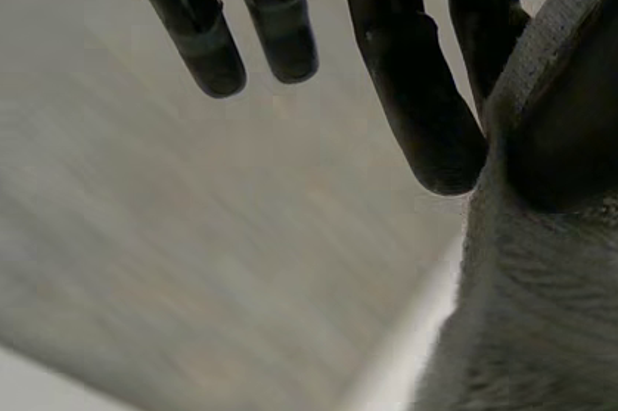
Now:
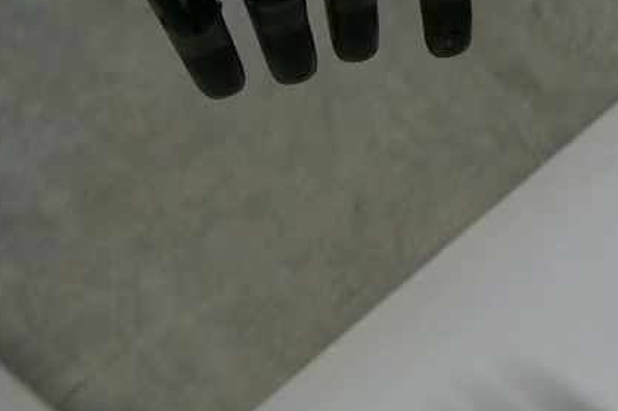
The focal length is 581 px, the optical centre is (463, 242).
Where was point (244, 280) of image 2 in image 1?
[344, 259]
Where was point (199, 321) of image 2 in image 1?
[310, 315]
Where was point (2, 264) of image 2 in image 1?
[93, 306]
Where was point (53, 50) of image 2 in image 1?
[71, 57]
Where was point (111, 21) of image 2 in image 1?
[121, 6]
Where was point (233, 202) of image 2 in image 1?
[310, 178]
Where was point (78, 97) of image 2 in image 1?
[114, 104]
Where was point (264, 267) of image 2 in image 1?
[361, 240]
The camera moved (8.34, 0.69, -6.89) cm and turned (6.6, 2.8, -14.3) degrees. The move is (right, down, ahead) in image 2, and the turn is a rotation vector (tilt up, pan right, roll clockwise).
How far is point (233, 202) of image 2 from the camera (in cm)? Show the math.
Same point in image 1: (310, 178)
Lens distortion: small
Without the rotation = (310, 178) rotated by (-6.6, -2.8, 14.3) degrees = (294, 205)
Shift in x = 294 - 233 = 61 px
Pixels from centre = 294 - 463 = -169 px
Depth = (focal length · move right - pixels from centre · move ahead) / shift = (581 · 8.34 - (-169) · (-6.89)) / 61 = (4845.54 - 1164.41) / 61 = 3681.13 / 61 = 60.3 cm
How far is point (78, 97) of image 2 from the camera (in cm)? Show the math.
Same point in image 1: (114, 104)
Lens distortion: small
Without the rotation = (114, 104) rotated by (-6.6, -2.8, 14.3) degrees = (123, 85)
Shift in x = 123 - 78 = 45 px
Pixels from centre = 123 - 463 = -340 px
Depth = (focal length · move right - pixels from centre · move ahead) / shift = (581 · 8.34 - (-340) · (-6.89)) / 45 = (4845.54 - 2342.6) / 45 = 2502.94 / 45 = 55.6 cm
